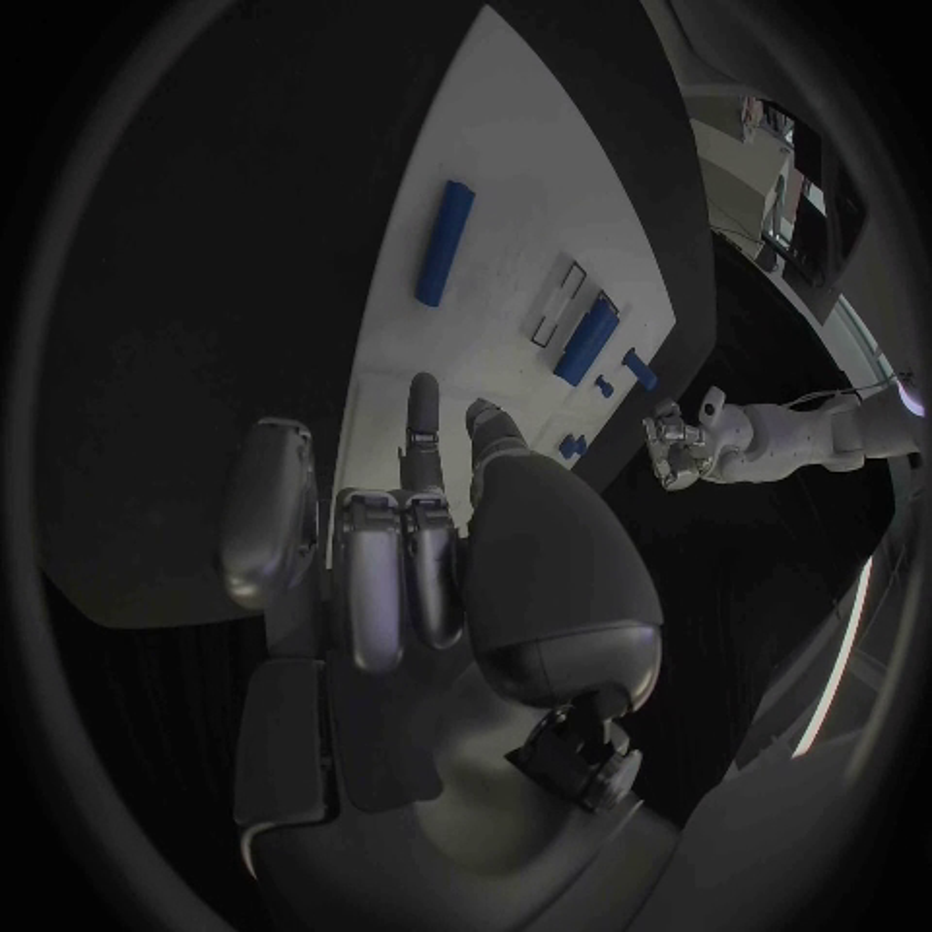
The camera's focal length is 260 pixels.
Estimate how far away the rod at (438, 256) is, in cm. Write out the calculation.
Physical size ~ 5.1 cm
Edge pixels: (423, 302), (462, 184)
Size in the image = sqrt((462 - 423)**2 + (302 - 184)**2) = 124 px
Distance from the camera = focal length * physical size / size in the image = 260 * 5.1 / 124 = 10.7 cm
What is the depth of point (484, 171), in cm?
10.1
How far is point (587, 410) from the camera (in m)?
0.310
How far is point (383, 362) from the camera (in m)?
0.148
